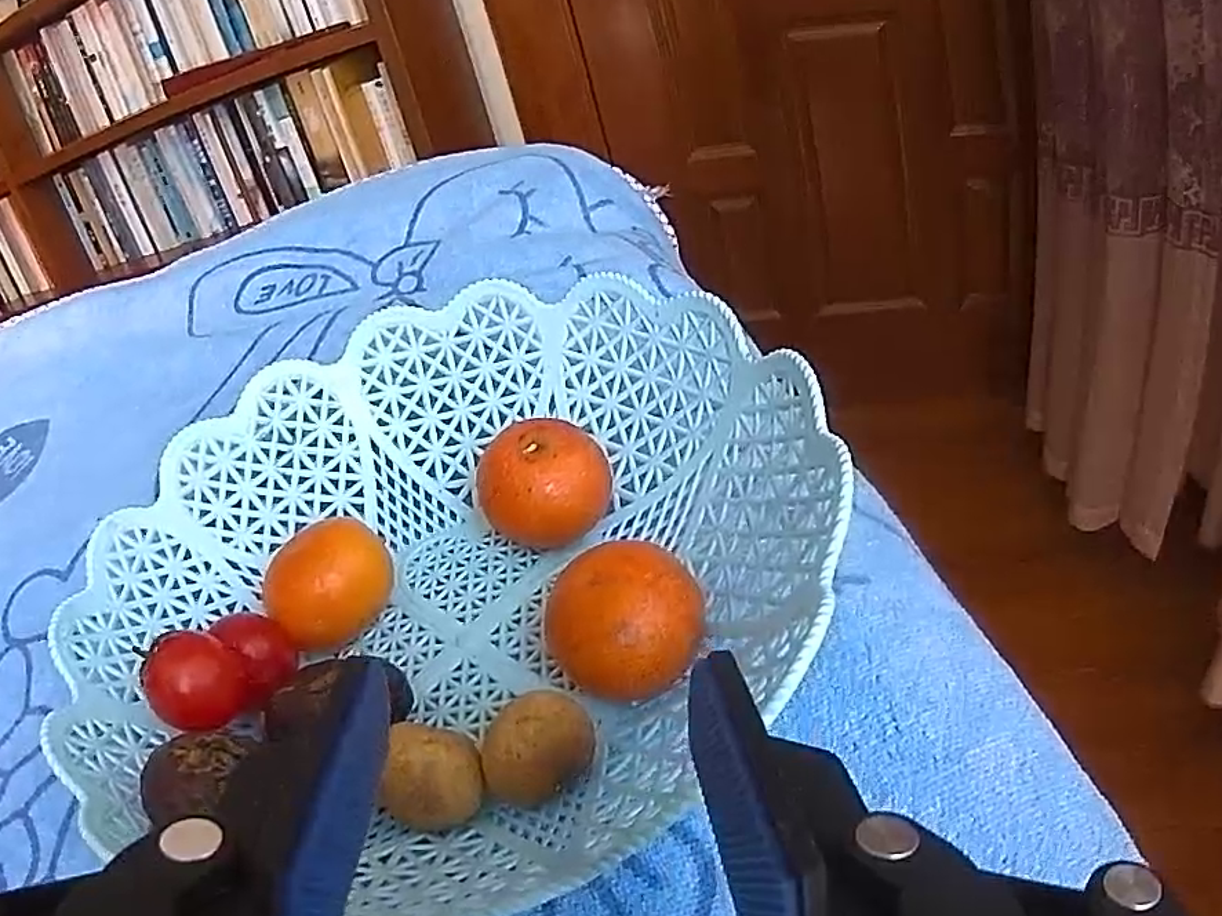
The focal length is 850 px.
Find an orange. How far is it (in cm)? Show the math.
Location: (626, 610)
Edges: (569, 676), (680, 565)
Size in the image = √((680 - 569)² + (676 - 565)²) = 157 px
True size ≈ 3.7 cm
Depth = focal length × true size / size in the image = 850 × 3.7 / 157 = 20.0 cm
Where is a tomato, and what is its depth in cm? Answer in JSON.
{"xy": [189, 672], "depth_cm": 19.4}
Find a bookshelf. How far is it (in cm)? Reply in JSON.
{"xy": [29, 224], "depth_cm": 130.3}
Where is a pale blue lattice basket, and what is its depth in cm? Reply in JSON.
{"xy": [726, 454], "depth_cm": 22.8}
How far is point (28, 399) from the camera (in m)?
0.459
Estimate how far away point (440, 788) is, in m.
0.179
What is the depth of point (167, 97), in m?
1.143
